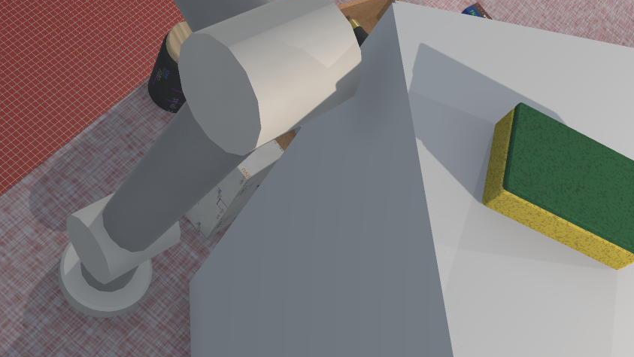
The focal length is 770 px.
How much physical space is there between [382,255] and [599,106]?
216mm

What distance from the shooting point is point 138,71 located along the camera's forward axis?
2.04 metres

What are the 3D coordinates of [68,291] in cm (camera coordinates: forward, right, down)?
(97.1, -31.4, 14.3)

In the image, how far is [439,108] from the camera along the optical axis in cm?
54.0

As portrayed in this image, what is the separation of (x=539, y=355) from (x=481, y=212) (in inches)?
3.85

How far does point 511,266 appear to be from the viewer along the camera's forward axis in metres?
0.50

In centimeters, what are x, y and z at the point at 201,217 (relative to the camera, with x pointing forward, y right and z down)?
(108.4, -16.3, 5.5)

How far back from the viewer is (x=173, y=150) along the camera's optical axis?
644 mm

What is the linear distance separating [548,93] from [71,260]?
0.66m

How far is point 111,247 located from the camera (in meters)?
0.85

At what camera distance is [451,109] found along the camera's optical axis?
1.784ft

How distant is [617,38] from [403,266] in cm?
139.2

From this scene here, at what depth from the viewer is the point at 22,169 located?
179.6cm

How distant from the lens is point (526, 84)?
0.59 metres

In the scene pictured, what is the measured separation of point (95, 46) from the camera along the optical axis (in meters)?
2.02

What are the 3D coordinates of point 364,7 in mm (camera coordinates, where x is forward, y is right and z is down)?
(1374, 84, -304)

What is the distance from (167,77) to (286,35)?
24.84 inches

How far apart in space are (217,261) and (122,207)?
19.4 cm
